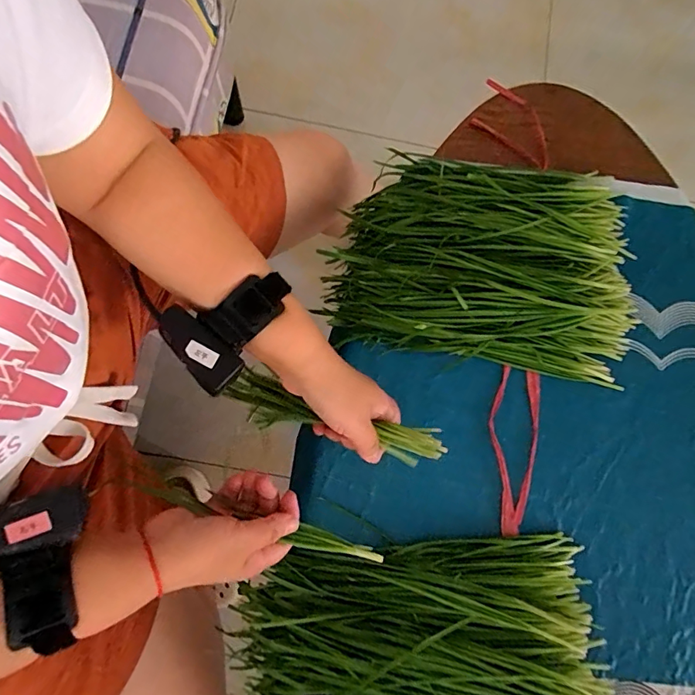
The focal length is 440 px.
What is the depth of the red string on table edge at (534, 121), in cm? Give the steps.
Endpoints: (472, 117), (548, 166)
Actual size ~ 11.6 cm
Apparent size = sqrt((548 - 472)**2 + (166 - 117)**2) = 90 px
Distance = focal length * actual size / apparent size = 440 * 11.6 / 90 = 56.7 cm
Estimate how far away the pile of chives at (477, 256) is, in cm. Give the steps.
Endpoints: (320, 251), (631, 300)
Actual size ~ 36.0 cm
Apparent size = sqrt((631 - 320)**2 + (300 - 251)**2) = 315 px
Distance = focal length * actual size / apparent size = 440 * 36.0 / 315 = 50.3 cm
